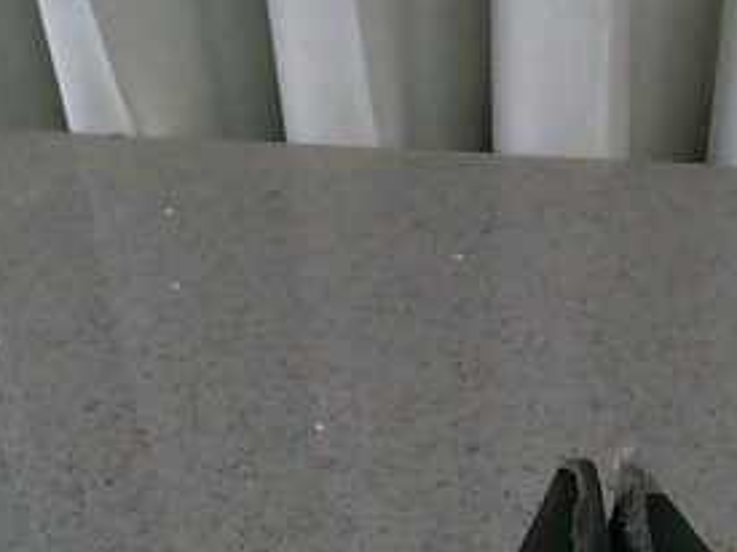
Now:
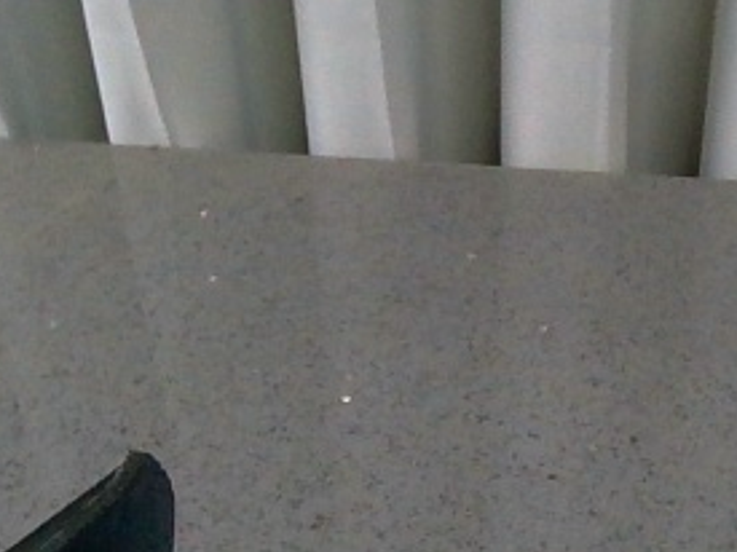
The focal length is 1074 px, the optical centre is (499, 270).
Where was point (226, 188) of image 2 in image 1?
[194, 182]
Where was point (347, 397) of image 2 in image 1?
[320, 425]
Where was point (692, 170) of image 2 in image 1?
[700, 151]
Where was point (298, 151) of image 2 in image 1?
[273, 136]
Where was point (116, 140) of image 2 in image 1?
[75, 127]
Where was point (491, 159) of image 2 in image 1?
[482, 145]
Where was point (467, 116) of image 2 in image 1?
[456, 99]
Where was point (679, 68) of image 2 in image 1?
[685, 46]
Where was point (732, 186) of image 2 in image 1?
out of view
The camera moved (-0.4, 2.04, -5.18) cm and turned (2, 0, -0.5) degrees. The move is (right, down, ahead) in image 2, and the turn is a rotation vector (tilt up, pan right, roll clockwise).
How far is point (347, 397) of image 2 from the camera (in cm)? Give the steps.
In image 1: (320, 425)
Lens distortion: small
Without the rotation = (320, 425) rotated by (-2, 0, 0.5) degrees = (317, 462)
Disparity in y = 462 - 397 = 65 px
Pixels from centre = 462 - 270 = 192 px
Depth = (focal length * move down - pixels from centre * move ahead) / disparity = (1074 * 2.04 - 192 * (-5.18)) / 65 = (2190.96 - (-994.56)) / 65 = 3185.52 / 65 = 49.0 cm
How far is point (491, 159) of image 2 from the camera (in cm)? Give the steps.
In image 1: (482, 145)
Lens distortion: small
Without the rotation = (482, 145) rotated by (-2, 0, 0.5) degrees = (483, 183)
Disparity in y = 183 - 159 = 24 px
Pixels from centre = 183 - 270 = -87 px
Depth = (focal length * move down - pixels from centre * move ahead) / disparity = (1074 * 2.04 - (-87) * (-5.18)) / 24 = (2190.96 - 450.66) / 24 = 1740.3 / 24 = 72.5 cm
